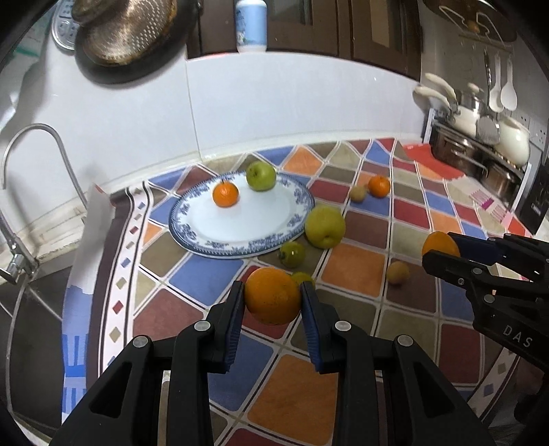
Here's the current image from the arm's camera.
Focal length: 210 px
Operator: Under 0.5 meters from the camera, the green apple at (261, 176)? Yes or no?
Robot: Yes
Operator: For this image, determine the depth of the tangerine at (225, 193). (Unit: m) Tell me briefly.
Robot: 0.305 meters, roughly.
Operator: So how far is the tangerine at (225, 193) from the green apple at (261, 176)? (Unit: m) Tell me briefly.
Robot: approx 0.066 meters
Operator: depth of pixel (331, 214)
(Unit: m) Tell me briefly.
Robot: 0.230 meters from the camera.
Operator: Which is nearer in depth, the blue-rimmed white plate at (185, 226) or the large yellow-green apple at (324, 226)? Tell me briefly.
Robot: The large yellow-green apple, I think.
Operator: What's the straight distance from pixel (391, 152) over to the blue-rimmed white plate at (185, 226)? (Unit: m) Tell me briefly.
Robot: Somewhere around 0.538 meters.
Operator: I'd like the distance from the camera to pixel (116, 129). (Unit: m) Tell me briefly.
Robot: Looks like 0.273 meters.
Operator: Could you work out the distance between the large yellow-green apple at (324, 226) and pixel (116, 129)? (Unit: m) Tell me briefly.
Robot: Around 0.391 meters, point to point.
